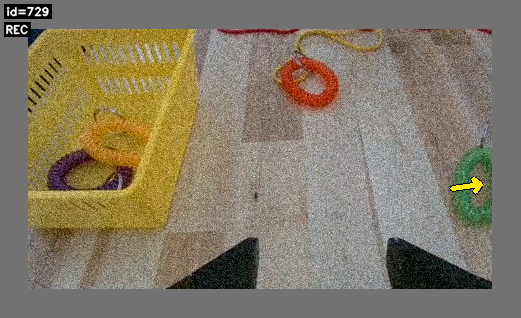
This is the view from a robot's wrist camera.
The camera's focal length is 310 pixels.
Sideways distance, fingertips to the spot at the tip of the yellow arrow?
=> 0.11 metres to the right.
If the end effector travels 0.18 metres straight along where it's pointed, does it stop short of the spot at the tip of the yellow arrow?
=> no
